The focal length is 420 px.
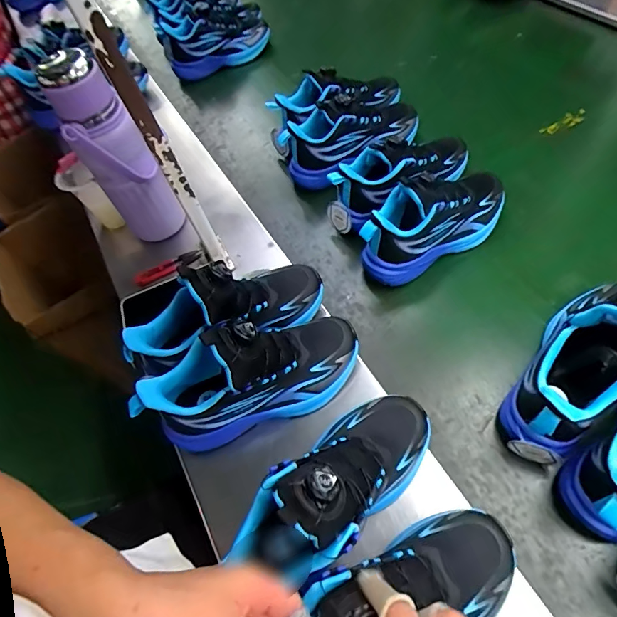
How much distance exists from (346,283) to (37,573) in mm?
442

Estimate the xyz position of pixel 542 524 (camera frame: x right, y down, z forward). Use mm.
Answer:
(227, 209, 408)

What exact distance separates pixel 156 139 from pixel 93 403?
2.019 metres

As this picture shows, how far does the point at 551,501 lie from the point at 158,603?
371 mm

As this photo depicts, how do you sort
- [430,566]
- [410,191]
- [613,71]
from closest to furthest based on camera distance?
[430,566] → [410,191] → [613,71]

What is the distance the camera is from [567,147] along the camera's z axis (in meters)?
1.007

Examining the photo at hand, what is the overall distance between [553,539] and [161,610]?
1.175ft

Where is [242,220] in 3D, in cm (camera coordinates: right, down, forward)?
(-10.6, -14.2, 66.8)

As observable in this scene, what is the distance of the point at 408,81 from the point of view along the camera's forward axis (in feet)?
3.115

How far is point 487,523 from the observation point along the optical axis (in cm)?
35.6

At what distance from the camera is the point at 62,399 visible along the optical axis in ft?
6.735

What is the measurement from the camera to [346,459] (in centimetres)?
36.3

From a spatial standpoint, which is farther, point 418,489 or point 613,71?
point 613,71

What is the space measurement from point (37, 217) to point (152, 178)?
31.31 inches

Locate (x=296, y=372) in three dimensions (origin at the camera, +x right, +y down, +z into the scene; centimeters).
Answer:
(-1.3, 6.8, 44.4)

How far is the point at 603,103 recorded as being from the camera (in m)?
0.928

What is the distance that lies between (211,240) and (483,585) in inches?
19.27

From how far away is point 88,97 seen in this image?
1.546 feet

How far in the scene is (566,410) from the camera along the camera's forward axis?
1.196 feet

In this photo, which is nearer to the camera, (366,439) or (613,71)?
(366,439)

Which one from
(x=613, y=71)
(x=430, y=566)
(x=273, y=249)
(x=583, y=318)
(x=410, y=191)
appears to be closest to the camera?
(x=430, y=566)

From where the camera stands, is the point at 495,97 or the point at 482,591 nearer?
the point at 482,591

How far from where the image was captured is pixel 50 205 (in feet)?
3.795
